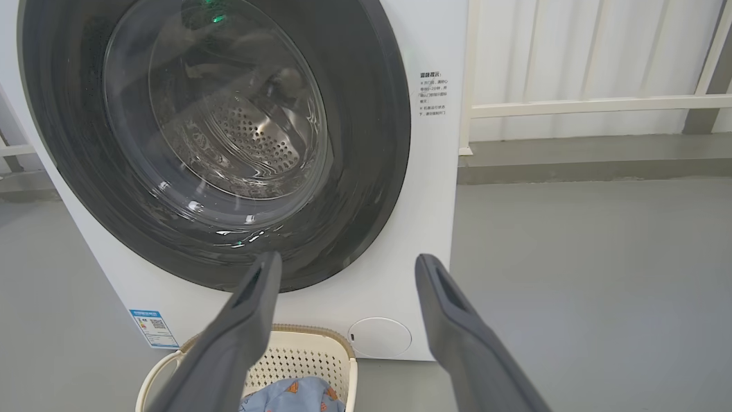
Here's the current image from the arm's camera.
Please report the distance between the lens and the spot at pixel 221,204. (Unit: mm)
479 millimeters.
Please report the distance between the lens and the spot at pixel 584,406. (Unit: mm)
521 millimeters.
Please report the distance between the lens and the spot at pixel 136,379. (Unit: mm)
592 millimeters.
Please report the distance between the lens and the spot at pixel 407,150. (Unit: mm)
351 millimeters.
Please report the distance between the lens and the spot at pixel 256,227. (Unit: mm)
463 millimeters.
Please report the distance between the lens and the spot at pixel 520,172. (Unit: mm)
1156 millimeters.
